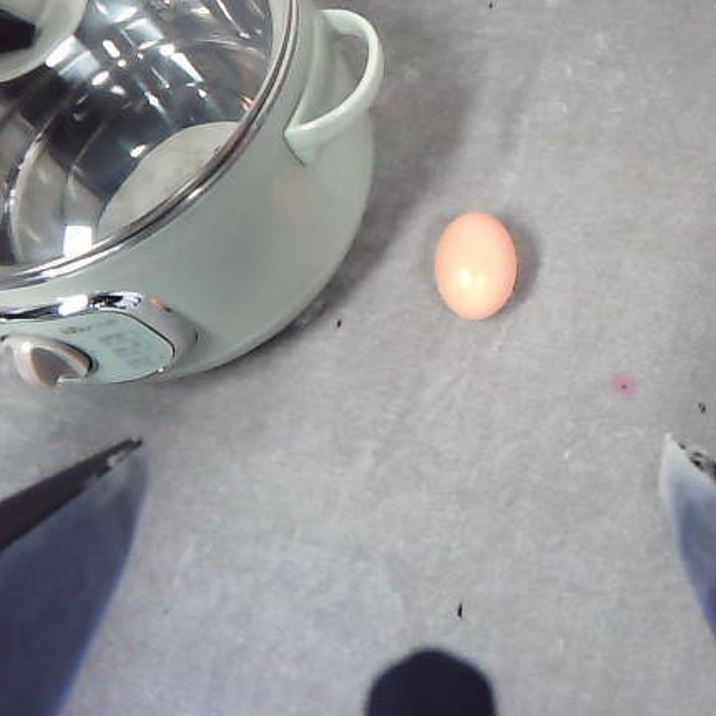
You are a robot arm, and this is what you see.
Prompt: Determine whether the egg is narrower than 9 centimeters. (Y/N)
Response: Y.

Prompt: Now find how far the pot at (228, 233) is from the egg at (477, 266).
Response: 12.2 centimeters.

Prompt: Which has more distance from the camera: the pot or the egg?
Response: The egg.

